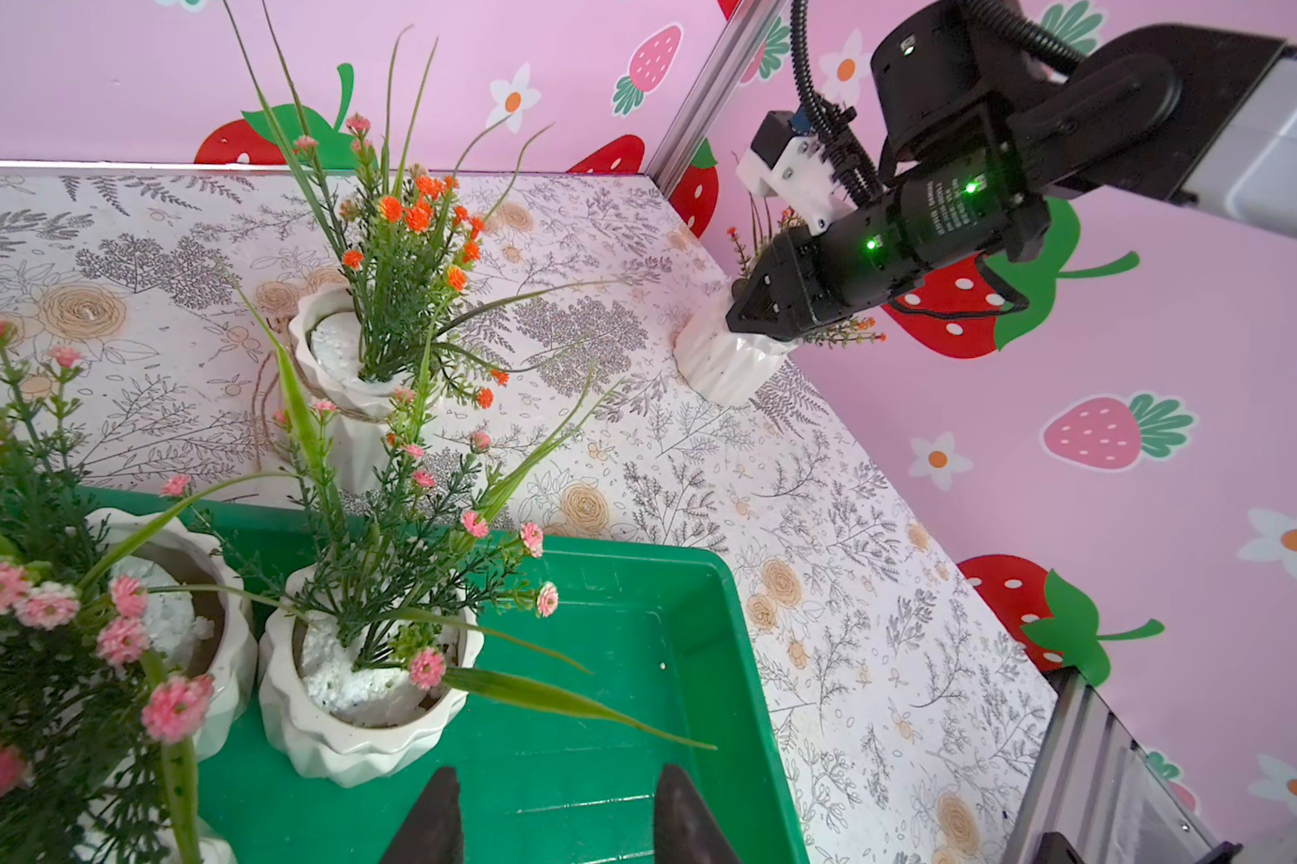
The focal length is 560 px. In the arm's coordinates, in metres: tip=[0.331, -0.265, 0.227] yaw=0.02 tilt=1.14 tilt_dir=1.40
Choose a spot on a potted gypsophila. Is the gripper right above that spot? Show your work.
Potted gypsophila: at (371, 631)
Spot straight below the gripper: (380, 861)
Error right in the picture ≈ -0.029 m
Error up in the picture ≈ 0.068 m
Picture right, in the arm's axes = (cos(yaw), sin(yaw)) = (cos(0.02), sin(0.02)) = (1.000, 0.020)
Picture up, in the arm's axes = (-sin(yaw), cos(yaw)) = (-0.020, 1.000)
Move = error right × picture right + error up × picture up = -0.029 × (1.000, 0.020) + 0.068 × (-0.020, 1.000) = (-0.030, 0.067) m
Target = tip + move = (0.331, -0.265) + (-0.030, 0.067) = (0.301, -0.198) m
Length of the move = √((-0.030)² + 0.067²) = 0.073 m
Lined up (within 0.02 m)? 0.073 ≥ 0.02, so no
